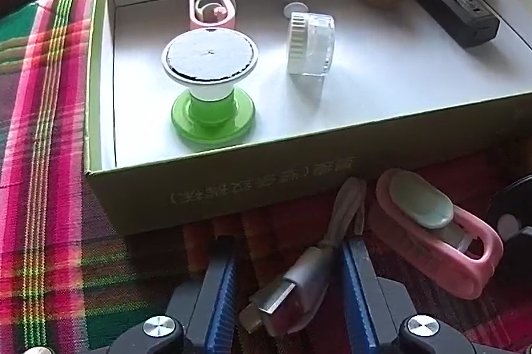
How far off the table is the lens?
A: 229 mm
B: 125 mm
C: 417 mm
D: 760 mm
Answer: B: 125 mm
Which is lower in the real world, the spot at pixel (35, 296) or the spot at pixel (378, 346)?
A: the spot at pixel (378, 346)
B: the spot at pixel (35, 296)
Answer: B: the spot at pixel (35, 296)
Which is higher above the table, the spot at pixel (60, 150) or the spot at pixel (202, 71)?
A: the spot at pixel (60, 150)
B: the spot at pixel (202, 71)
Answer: B: the spot at pixel (202, 71)
